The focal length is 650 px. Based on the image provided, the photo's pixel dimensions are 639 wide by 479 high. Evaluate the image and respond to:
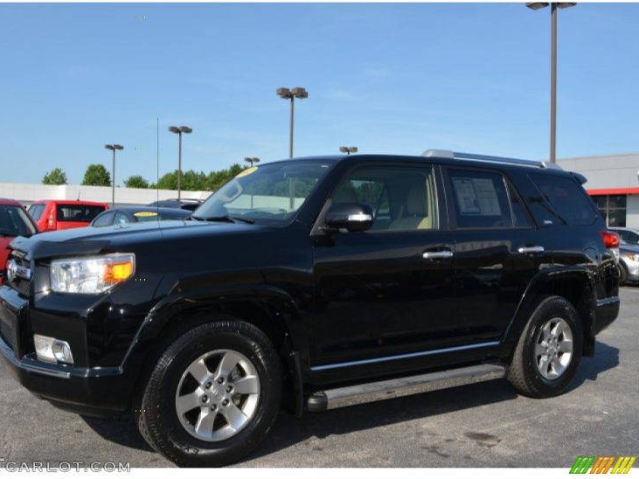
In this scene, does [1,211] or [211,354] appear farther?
[1,211]

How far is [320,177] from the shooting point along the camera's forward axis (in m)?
4.49

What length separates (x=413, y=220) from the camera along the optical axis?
4759 millimetres

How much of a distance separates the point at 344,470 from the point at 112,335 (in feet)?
5.04

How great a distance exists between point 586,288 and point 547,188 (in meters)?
0.97

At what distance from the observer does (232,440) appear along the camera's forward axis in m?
3.81

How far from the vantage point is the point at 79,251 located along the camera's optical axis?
3589 millimetres

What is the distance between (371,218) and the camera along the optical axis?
13.7ft

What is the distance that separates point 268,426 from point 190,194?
224 ft

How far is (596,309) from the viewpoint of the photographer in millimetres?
5908

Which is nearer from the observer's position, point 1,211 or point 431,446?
point 431,446

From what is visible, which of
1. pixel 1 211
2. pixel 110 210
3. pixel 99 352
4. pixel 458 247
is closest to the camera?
pixel 99 352

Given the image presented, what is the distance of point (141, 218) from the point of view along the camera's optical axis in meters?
12.0

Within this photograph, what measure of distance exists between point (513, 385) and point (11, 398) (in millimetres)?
4044

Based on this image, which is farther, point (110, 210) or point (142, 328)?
point (110, 210)

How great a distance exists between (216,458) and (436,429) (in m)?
1.68

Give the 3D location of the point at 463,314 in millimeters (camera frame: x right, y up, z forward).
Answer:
(1072, -556, 4836)

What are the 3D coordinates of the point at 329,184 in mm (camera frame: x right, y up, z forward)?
(72, 374, 4429)

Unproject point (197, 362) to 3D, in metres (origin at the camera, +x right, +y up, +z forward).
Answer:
(-0.70, -0.70, 3.69)

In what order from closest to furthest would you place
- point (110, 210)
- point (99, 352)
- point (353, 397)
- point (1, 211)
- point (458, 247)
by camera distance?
1. point (99, 352)
2. point (353, 397)
3. point (458, 247)
4. point (1, 211)
5. point (110, 210)

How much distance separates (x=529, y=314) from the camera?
212 inches

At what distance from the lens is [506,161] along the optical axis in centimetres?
570

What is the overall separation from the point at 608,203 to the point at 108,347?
43296 millimetres
